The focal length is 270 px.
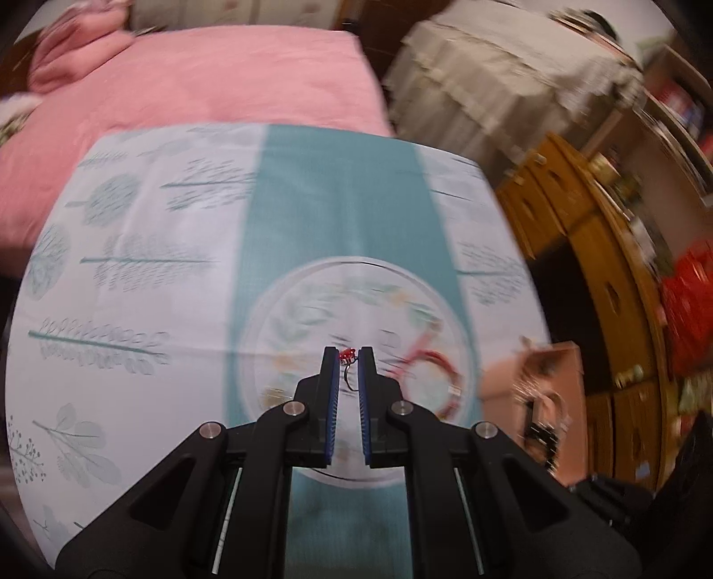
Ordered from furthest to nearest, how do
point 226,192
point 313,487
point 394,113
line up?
point 394,113 → point 226,192 → point 313,487

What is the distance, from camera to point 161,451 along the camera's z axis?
138 millimetres

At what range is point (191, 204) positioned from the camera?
244mm

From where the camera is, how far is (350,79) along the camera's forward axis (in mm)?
767

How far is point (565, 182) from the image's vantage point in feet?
2.105

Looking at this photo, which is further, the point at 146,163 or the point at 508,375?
the point at 146,163

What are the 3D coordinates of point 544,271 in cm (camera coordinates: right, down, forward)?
(71.9, -3.2, 83.1)

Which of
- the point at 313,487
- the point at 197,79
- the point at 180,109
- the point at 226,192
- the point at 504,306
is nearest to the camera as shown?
the point at 313,487

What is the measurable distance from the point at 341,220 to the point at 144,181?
24.3 cm

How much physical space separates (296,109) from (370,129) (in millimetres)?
195

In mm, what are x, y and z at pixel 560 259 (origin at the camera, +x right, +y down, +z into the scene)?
(741, -71, 754)

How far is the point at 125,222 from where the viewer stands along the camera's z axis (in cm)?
21.3

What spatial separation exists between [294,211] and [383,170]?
0.475ft

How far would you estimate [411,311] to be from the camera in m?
0.252

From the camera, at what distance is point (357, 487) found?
167 millimetres

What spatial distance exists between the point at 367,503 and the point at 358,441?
2.17 inches

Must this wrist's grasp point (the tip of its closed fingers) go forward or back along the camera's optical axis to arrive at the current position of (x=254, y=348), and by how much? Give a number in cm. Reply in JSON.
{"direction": "forward", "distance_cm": 6.9}

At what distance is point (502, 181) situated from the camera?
100.6 cm

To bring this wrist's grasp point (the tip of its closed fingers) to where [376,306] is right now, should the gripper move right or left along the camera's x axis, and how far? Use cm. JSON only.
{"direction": "right", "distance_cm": 2.4}

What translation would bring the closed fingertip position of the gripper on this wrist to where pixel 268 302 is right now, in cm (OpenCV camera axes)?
(-6.7, -1.7, 9.0)

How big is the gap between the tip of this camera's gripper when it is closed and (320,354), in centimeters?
8.8

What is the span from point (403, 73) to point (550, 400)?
85.87 inches

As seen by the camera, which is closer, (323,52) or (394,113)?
(323,52)

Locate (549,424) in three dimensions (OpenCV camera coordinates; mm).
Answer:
(236, 171, 227)

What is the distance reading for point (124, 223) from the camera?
21.2cm

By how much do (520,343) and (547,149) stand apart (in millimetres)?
828

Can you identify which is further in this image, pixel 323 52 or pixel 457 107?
pixel 457 107
